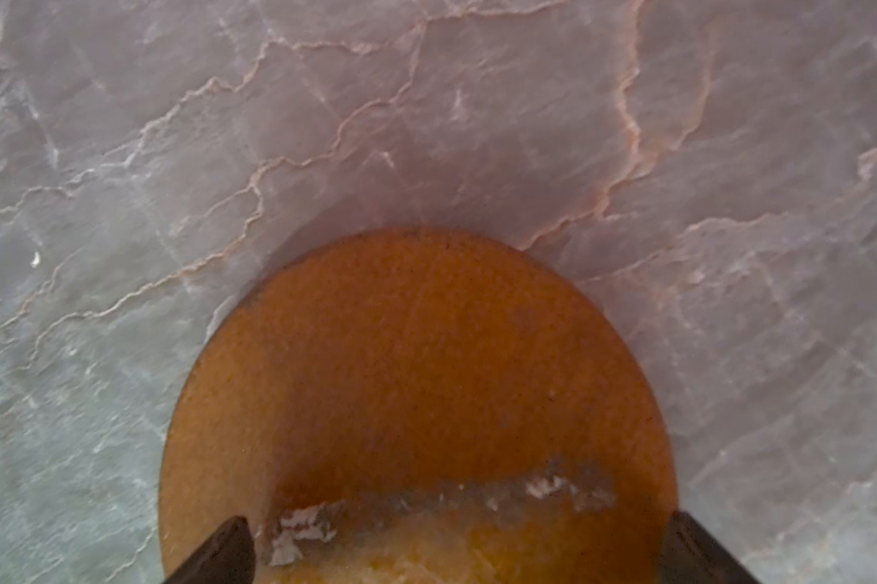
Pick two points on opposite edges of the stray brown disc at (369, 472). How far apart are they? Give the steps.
True size ≈ 10.9 cm
Edges: (160, 472), (673, 472)
Size in pixels = 673 − 160 = 513 px
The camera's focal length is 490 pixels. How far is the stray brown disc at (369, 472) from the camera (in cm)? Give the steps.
Distance = focal length × true size / size in pixels = 490 × 10.9 / 513 = 10.4 cm
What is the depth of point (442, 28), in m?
0.120
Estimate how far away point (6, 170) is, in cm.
12.5
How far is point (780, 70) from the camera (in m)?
0.113
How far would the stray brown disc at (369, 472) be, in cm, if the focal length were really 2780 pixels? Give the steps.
Distance = focal length × true size / size in pixels = 2780 × 10.9 / 513 = 59.1 cm
